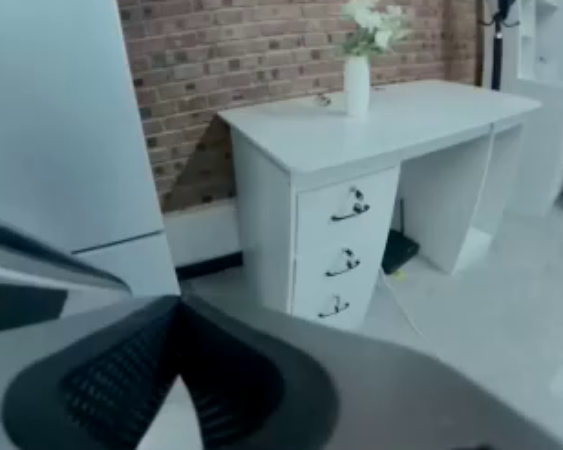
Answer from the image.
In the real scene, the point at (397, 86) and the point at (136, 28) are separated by 46.1 inches, point to point.
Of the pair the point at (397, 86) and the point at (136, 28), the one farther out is the point at (397, 86).
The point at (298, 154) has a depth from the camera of 23.4 inches.
